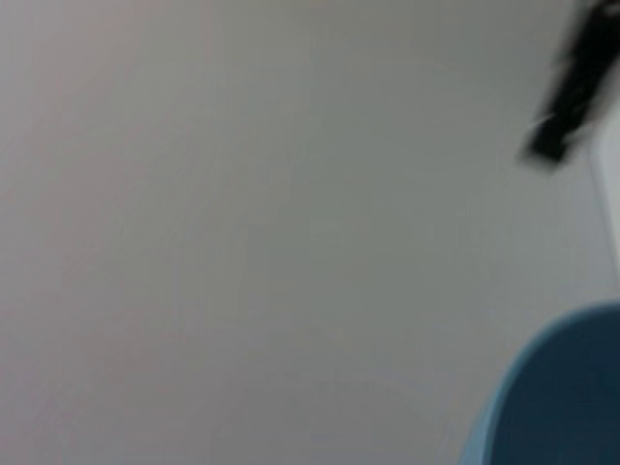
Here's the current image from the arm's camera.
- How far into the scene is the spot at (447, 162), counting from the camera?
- ~66.4 cm.
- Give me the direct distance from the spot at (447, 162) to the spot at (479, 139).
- ~6.4 cm.
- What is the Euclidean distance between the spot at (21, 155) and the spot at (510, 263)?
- ~47.7 cm.
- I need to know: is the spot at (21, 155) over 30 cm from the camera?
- Yes.
